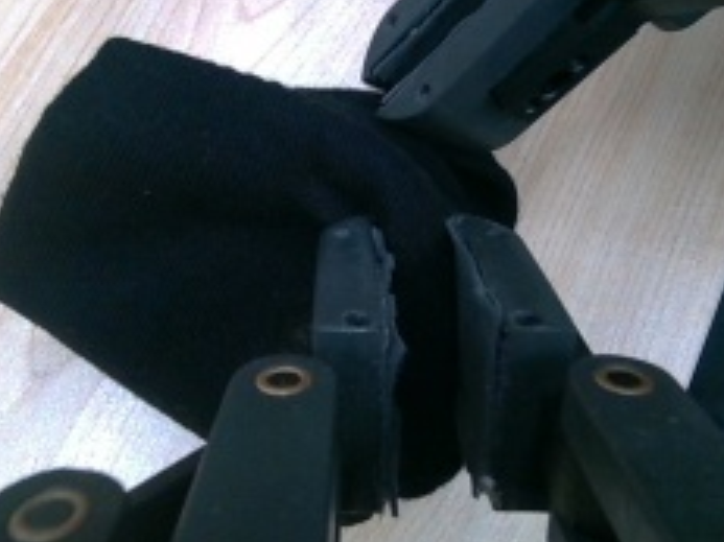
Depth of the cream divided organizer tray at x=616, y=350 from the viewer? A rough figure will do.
I can't find the cream divided organizer tray in this picture.
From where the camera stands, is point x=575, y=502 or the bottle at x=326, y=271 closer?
I don't see any bottle in this image.
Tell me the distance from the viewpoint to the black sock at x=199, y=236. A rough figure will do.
approx. 94 mm
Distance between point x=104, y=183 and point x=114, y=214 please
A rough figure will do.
approx. 5 mm
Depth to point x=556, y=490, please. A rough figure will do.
approx. 76 mm
